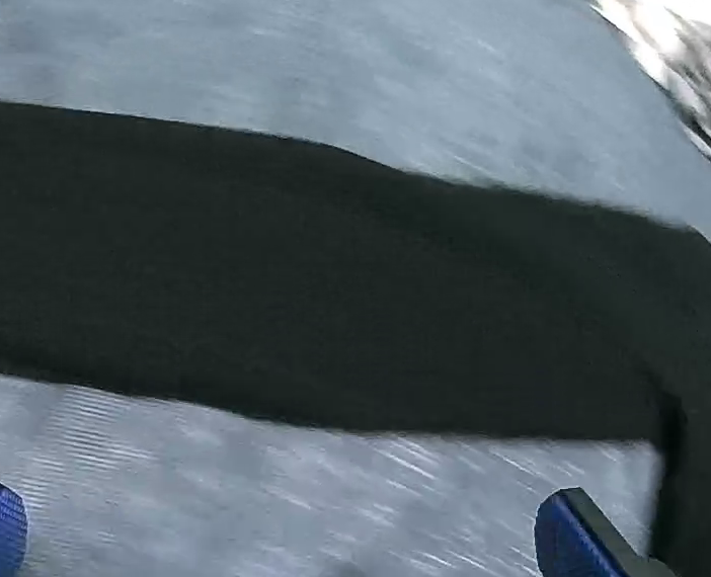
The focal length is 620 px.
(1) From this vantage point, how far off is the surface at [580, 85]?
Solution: 19.5 inches
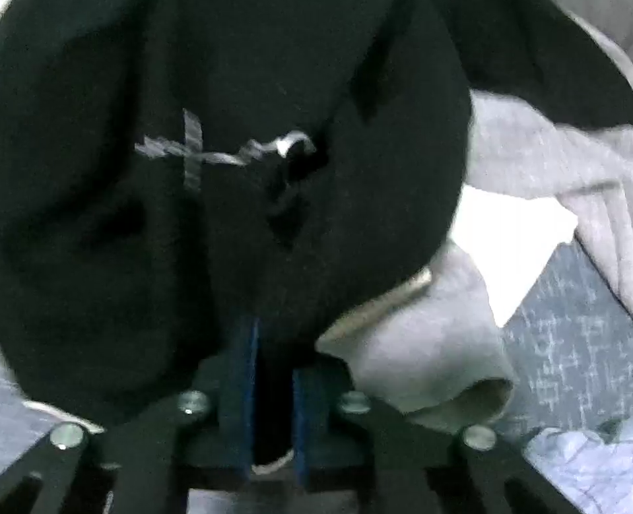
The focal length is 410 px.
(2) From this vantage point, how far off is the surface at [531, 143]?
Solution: 8.0 inches
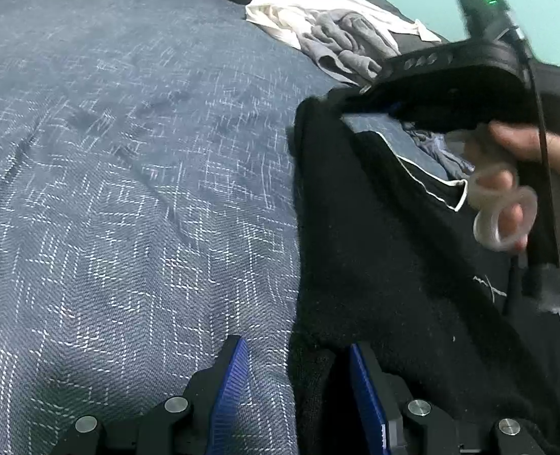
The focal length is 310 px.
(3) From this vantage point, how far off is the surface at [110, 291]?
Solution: 3.9 inches
